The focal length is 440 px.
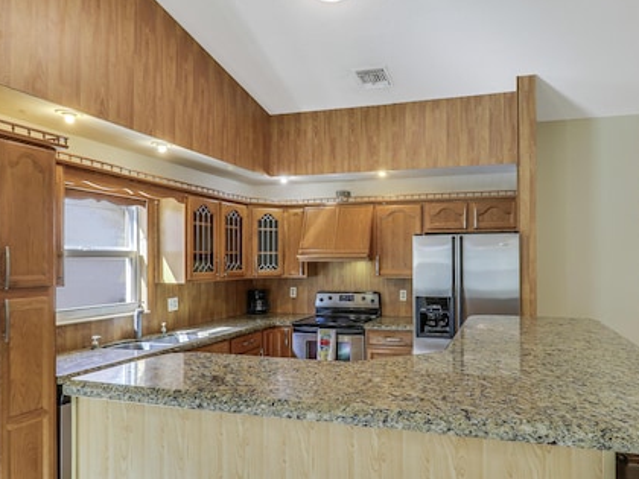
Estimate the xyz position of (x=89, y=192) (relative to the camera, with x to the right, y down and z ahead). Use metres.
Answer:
(-1.62, -0.33, 3.47)

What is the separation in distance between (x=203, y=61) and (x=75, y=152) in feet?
3.90

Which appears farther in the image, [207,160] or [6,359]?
[207,160]

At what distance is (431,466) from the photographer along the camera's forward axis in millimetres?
1053

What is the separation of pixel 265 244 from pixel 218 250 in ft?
2.20

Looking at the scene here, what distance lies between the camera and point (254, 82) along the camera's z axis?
13.4 ft

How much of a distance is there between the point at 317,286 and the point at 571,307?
104 inches

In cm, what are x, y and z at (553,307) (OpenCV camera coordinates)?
(213, 62, 374)

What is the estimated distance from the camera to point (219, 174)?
461 centimetres

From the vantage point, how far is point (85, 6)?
285 cm

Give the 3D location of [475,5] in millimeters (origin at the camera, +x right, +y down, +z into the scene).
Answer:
(1023, -1519, 2827)

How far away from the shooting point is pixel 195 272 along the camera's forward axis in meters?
4.02

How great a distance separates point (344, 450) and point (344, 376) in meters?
0.25

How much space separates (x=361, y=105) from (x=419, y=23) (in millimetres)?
1105

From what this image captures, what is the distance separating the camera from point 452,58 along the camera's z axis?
3.32 m

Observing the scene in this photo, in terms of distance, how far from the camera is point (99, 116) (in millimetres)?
2925

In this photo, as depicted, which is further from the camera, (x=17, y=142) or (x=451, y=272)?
(x=451, y=272)

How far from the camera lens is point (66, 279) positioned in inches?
133

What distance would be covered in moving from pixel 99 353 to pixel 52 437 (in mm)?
751

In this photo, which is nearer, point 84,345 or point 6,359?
point 6,359

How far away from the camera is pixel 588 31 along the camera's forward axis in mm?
2830

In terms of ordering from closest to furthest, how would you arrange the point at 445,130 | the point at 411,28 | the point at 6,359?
the point at 6,359
the point at 411,28
the point at 445,130

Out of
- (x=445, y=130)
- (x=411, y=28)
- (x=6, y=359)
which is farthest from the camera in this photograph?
(x=445, y=130)
